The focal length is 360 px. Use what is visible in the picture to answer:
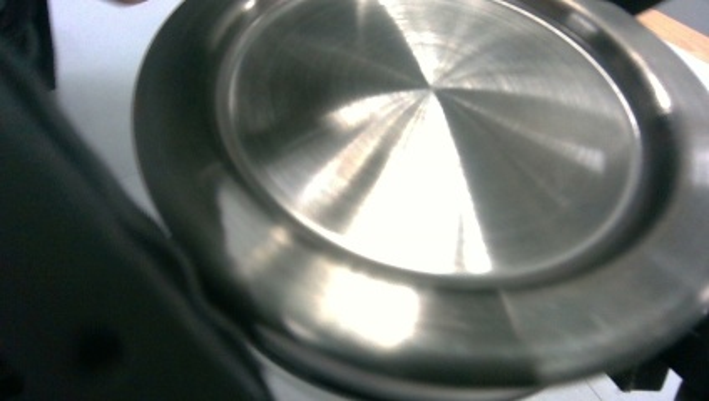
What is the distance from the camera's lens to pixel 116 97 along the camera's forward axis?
0.852 feet

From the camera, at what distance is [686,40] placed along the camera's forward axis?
0.371 metres

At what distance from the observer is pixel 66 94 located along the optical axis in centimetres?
25.8

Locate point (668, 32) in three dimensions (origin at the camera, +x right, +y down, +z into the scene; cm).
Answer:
(33.1, -17.7, 38.1)

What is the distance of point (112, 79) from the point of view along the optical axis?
27.0 cm

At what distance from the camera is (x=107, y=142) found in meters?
0.236

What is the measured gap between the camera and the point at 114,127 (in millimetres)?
243

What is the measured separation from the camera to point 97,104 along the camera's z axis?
0.833 feet

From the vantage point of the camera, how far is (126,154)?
23.1cm

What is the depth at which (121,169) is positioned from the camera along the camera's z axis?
0.223 meters

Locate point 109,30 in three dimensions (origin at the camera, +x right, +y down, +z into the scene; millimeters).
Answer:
(-207, -143, 305)
